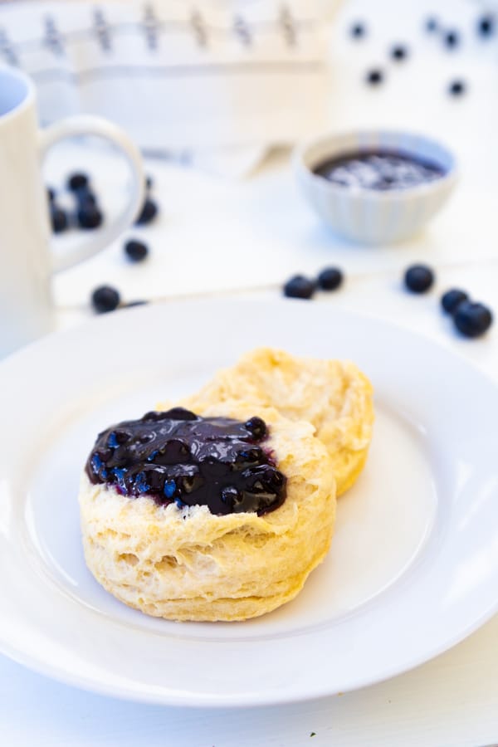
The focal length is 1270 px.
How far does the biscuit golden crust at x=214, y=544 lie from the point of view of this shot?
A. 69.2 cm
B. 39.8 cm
B
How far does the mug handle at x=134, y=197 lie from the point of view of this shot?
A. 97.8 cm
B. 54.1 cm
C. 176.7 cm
B
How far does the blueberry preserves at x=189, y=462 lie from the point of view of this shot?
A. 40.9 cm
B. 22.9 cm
A
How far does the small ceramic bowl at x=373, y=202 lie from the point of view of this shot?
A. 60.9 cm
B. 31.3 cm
A
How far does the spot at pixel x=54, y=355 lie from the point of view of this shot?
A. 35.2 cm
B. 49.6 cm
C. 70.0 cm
B
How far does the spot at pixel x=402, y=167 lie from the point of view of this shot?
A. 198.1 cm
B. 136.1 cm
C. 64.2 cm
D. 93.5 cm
C
